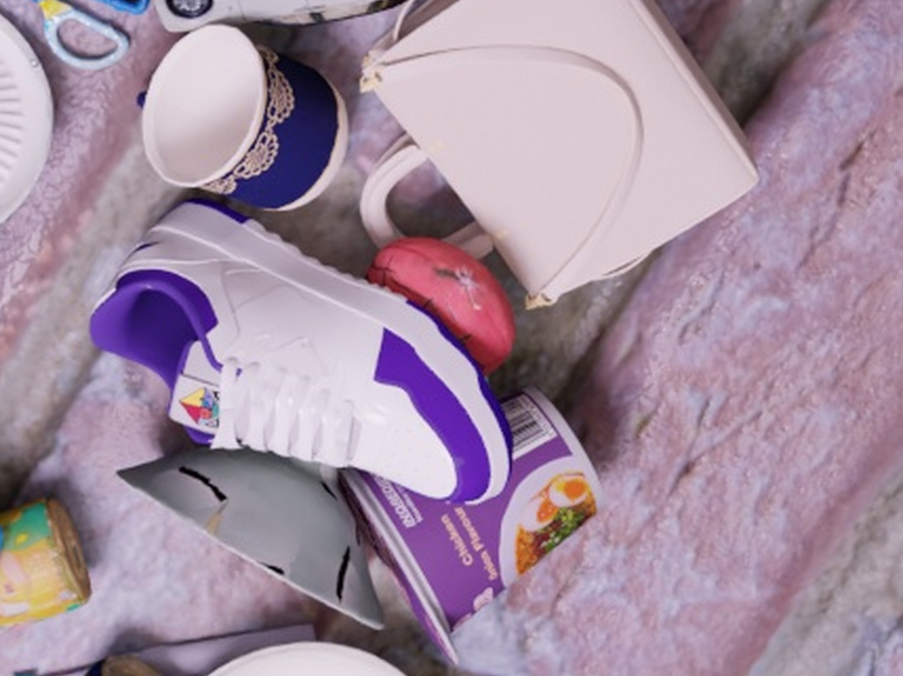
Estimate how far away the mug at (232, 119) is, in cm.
104.2
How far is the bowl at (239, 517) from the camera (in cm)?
106.2
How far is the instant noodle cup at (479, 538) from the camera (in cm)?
109.9
